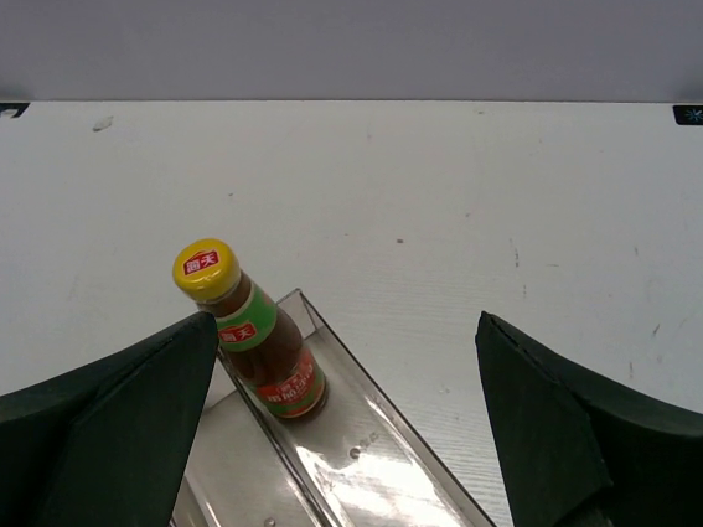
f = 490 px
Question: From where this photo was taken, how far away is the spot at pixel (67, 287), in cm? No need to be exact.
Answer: The depth is 52cm.

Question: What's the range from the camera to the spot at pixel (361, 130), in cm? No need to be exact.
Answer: Estimated at 59cm.

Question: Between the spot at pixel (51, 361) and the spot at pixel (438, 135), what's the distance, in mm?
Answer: Somewhere around 464mm.

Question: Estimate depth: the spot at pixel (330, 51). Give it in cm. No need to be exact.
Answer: Estimated at 58cm.

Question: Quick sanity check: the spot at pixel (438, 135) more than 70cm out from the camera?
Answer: Nope.

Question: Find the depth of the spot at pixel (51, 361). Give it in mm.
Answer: Depth: 466mm.

